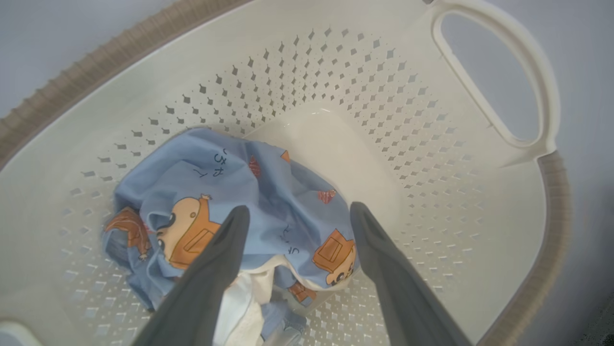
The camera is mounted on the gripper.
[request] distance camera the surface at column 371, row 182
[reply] 24 cm.
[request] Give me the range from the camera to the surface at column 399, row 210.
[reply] 24 cm.
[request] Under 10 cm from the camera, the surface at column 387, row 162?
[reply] No.
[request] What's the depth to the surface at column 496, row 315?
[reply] 15 cm.
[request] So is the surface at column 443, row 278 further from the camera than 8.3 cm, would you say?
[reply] Yes.
